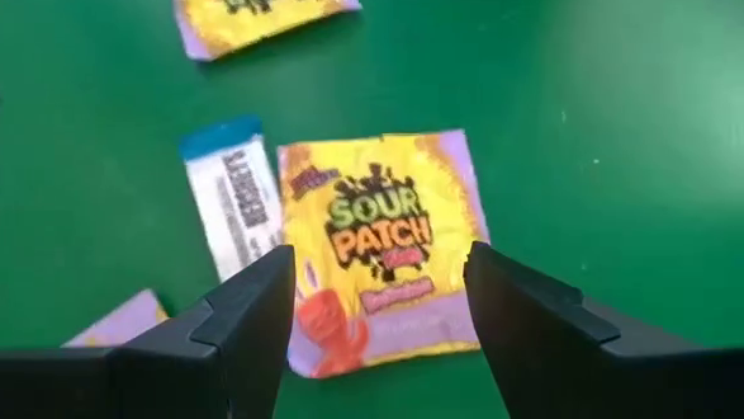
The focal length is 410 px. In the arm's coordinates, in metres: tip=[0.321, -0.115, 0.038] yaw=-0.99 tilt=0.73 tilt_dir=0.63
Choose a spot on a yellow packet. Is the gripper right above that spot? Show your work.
Yellow packet: at (383, 248)
Going straight down, the gripper lands at: (380, 279)
Error right in the picture ≈ 0.001 m
Error up in the picture ≈ 0.010 m
Picture right, in the arm's axes = (cos(yaw), sin(yaw)) = (cos(-0.99), sin(-0.99)) = (0.549, -0.836)
Picture up, in the arm's axes = (-sin(yaw), cos(yaw)) = (0.836, 0.549)
Move = error right × picture right + error up × picture up = 0.001 × (0.549, -0.836) + 0.010 × (0.836, 0.549) = (0.009, 0.005) m
Goal = tip + move = (0.321, -0.115) + (0.009, 0.005) = (0.330, -0.110) m
Length of the move = √(0.009² + 0.005²) = 0.010 m
Lined up (within 0.02 m)? 0.010 < 0.02, so yes
